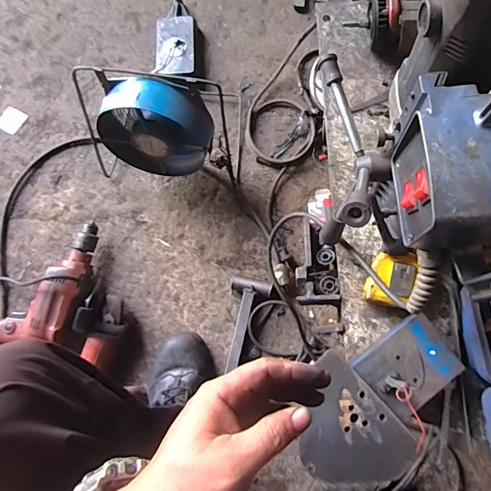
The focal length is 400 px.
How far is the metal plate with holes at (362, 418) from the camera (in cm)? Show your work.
Edge pixels: (333, 350), (333, 483)
Actual size: about 14.4 cm
Size in the image = 483 - 350 = 133 px
Distance = focal length * actual size / size in the image = 400 * 14.4 / 133 = 43.3 cm
